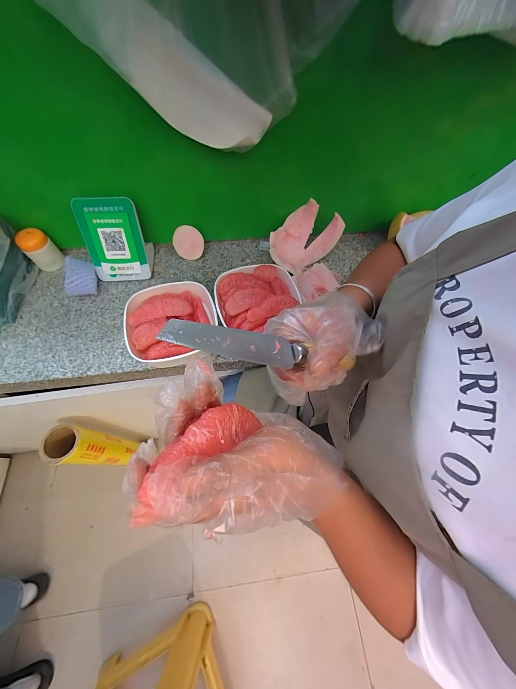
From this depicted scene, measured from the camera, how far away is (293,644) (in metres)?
0.85

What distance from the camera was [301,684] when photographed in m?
0.82

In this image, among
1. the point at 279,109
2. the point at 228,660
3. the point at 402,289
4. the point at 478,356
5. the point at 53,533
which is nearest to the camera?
the point at 478,356

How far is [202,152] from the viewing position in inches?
16.80

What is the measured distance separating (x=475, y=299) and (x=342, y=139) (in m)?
0.49

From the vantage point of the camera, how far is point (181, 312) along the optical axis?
465mm

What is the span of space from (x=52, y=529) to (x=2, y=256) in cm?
106.6

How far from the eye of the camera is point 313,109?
0.39 metres

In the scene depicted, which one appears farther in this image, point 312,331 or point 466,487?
point 312,331

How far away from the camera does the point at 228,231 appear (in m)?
0.64

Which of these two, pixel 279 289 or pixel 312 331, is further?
pixel 279 289

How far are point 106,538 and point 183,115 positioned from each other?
4.456 feet

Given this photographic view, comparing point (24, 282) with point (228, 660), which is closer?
point (24, 282)

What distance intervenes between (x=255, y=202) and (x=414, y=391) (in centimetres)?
53.2

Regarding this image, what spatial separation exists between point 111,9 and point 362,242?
574mm

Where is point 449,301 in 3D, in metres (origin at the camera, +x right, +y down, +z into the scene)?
(0.145, -0.033, 0.187)

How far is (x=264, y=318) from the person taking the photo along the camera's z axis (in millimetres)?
472

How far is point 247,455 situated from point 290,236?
534mm

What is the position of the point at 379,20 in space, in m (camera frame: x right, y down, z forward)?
(0.163, -0.434, 0.331)

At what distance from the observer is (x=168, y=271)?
1.895 ft

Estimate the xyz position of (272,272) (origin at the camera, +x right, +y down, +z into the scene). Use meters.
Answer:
(0.031, -0.150, 0.517)

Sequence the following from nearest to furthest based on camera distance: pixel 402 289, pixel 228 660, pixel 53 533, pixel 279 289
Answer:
pixel 402 289 → pixel 279 289 → pixel 228 660 → pixel 53 533

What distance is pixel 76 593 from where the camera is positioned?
0.88 metres
